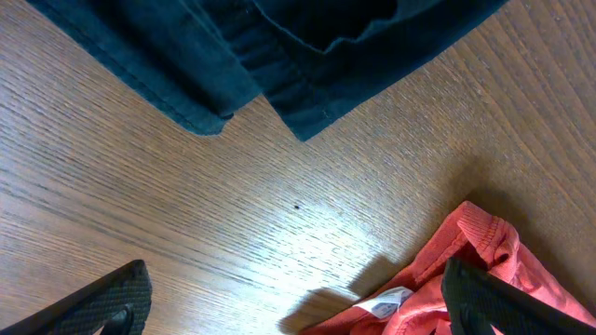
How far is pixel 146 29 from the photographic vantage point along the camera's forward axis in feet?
0.28

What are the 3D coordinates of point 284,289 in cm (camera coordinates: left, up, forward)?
(0.9, -7.9, 19.5)

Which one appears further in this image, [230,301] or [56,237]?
[230,301]

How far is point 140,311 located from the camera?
0.292 ft

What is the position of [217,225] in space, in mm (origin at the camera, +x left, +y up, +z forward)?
(43, -31, 161)

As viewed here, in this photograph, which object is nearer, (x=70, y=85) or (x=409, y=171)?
(x=70, y=85)

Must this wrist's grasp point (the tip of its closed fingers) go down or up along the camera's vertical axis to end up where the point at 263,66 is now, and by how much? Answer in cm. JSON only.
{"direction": "up", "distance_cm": 6.2}

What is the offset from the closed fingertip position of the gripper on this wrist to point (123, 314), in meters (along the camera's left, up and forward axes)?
(0.047, -0.006, -0.014)

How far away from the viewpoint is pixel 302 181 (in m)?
0.15

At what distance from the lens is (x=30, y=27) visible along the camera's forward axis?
0.348 ft

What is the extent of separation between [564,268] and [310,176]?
225 mm

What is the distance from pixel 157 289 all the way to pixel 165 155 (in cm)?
9.2

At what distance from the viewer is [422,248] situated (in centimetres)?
19.4

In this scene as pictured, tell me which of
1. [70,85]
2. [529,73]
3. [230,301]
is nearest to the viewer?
[70,85]

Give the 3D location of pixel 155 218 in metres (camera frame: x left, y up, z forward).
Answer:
(0.073, -0.026, 0.154)

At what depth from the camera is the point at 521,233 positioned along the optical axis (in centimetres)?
20.1

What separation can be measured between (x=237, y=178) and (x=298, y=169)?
0.03m

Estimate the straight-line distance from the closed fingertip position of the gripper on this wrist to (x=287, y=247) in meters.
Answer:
0.08

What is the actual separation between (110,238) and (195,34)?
0.12 m

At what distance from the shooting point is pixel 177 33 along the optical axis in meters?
0.09

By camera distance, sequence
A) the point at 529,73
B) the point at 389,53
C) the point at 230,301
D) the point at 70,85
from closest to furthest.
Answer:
the point at 389,53 → the point at 70,85 → the point at 529,73 → the point at 230,301

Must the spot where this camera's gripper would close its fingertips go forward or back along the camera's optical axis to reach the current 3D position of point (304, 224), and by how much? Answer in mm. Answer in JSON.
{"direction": "forward", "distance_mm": 75}

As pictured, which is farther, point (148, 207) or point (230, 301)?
point (230, 301)

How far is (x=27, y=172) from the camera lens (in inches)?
5.20

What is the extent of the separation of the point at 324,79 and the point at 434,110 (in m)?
0.08

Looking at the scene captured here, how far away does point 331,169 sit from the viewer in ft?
0.51

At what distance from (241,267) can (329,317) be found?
8.3 centimetres
